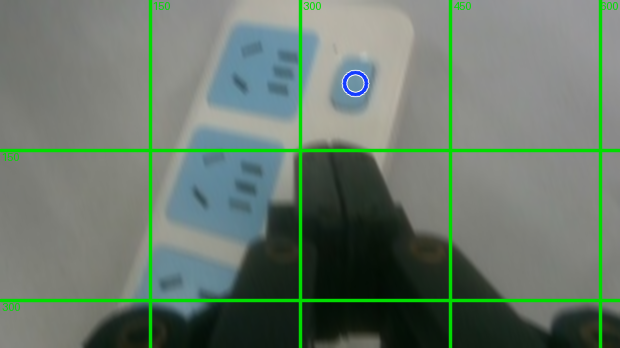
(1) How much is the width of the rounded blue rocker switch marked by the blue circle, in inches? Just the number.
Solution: 0.5
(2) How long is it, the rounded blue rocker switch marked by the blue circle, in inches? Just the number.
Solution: 0.7
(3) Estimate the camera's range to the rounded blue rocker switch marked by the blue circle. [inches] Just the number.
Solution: 5.7
